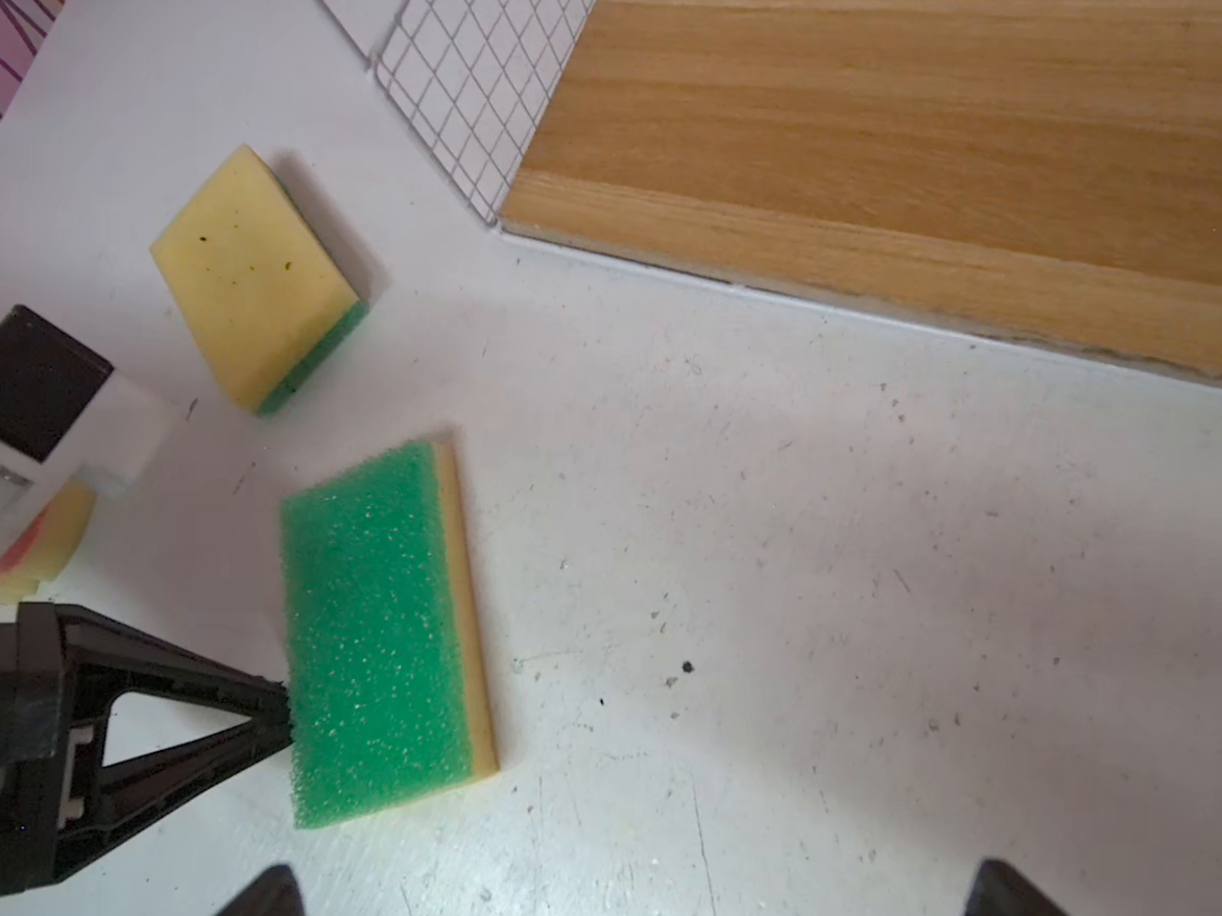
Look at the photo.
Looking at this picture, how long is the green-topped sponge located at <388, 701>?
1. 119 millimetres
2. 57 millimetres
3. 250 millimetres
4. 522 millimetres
1.
